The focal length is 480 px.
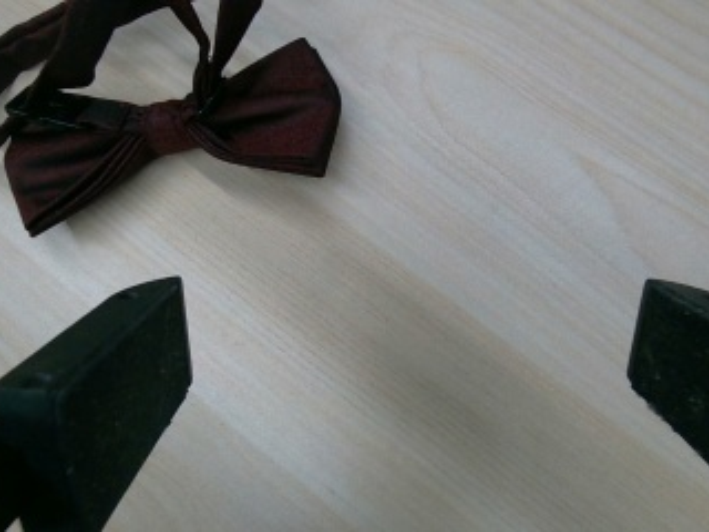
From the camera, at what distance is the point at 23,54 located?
0.19 m

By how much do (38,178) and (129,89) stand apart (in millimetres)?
48

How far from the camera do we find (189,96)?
16.6 centimetres

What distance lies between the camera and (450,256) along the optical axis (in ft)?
0.56

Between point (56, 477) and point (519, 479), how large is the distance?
0.472ft

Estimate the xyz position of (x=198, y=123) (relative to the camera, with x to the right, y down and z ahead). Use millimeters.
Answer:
(-52, -48, 161)

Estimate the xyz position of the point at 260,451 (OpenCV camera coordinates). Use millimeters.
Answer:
(-33, 65, 169)

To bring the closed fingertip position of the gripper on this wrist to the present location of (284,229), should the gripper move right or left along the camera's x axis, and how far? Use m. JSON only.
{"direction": "left", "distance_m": 0.037}

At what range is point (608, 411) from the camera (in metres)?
0.16

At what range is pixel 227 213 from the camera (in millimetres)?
180

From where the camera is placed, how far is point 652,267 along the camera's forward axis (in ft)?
0.54

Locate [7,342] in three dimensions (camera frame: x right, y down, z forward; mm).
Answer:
(-129, 28, 182)

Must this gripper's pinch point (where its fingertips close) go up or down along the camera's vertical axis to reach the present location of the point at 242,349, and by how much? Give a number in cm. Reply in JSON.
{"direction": "down", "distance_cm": 2.3}

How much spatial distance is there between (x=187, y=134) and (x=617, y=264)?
0.511ft

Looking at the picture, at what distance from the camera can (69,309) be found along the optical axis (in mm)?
181

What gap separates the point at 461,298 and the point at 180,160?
116 millimetres

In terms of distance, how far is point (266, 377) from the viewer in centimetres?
17.1

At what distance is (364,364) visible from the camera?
169mm

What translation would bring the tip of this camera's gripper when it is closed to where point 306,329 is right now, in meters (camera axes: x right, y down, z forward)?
(-0.029, 0.016, 0.060)

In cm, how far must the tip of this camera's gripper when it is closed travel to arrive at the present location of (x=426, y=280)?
6.0

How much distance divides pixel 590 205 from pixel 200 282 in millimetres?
143

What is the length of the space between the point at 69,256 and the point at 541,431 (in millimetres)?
182
